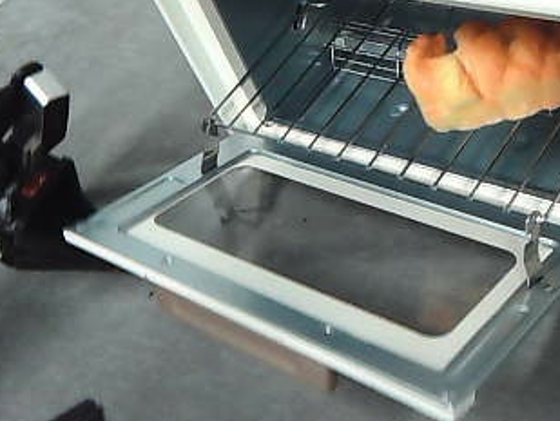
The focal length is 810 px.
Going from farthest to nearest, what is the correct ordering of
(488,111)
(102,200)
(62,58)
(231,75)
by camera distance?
1. (62,58)
2. (102,200)
3. (231,75)
4. (488,111)

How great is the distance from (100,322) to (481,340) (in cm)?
30.6

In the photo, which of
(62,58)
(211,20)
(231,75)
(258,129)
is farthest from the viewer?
(62,58)

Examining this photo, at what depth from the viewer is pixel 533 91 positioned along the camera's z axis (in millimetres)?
424

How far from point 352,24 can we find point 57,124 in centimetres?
23.9

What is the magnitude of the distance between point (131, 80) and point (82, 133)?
7.2 centimetres

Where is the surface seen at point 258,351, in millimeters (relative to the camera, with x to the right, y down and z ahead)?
(-14, 92, 533)

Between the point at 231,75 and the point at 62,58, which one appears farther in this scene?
the point at 62,58

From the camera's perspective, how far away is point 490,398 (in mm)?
454

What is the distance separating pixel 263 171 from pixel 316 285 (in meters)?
0.11

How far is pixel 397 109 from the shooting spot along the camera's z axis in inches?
23.05

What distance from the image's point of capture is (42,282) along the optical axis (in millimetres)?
647

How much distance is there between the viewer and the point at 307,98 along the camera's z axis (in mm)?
634

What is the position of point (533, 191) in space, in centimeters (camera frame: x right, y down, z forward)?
(15.0, -1.1, 47.3)

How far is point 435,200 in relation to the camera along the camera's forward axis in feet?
1.71

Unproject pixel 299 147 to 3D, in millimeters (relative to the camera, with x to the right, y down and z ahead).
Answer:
(15, -46, 598)

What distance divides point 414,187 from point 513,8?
0.19 m

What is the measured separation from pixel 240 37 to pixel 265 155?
0.09 meters

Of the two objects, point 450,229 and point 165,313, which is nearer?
point 450,229

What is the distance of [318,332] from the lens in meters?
0.42

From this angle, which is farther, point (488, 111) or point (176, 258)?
point (176, 258)

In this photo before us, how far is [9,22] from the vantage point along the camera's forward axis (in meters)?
0.95

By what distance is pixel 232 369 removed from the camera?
532 millimetres
